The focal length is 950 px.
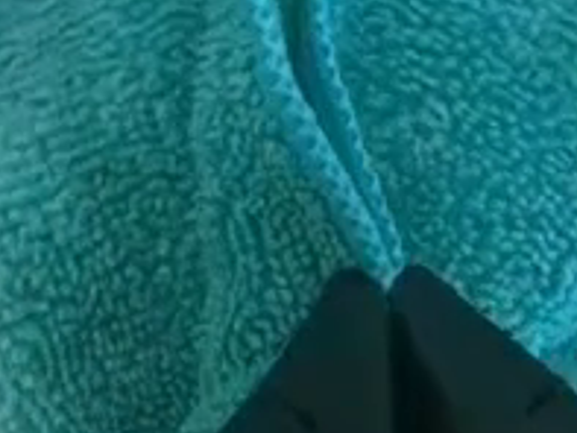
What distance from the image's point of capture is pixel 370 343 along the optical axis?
0.086 m

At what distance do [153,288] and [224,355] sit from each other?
0.012m

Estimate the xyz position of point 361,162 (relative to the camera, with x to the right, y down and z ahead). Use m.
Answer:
(0.009, -0.007, 0.121)

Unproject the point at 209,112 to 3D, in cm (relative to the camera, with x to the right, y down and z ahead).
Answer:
(-1.0, -1.3, 11.9)

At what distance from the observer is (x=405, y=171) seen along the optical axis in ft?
0.404

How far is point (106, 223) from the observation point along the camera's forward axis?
0.122 metres

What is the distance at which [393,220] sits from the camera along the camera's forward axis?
0.123 m

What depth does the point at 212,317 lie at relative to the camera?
12.3cm

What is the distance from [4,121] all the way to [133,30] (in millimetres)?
20

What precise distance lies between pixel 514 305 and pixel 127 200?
0.051m

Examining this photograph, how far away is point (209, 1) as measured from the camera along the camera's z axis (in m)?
0.118

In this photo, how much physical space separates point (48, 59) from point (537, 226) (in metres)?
0.066

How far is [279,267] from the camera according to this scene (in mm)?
120

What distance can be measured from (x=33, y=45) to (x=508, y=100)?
0.061 m

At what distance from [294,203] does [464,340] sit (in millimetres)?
38

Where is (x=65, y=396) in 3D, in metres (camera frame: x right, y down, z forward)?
(-0.029, 0.023, 0.125)

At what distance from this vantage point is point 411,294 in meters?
0.098

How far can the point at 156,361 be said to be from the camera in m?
0.125
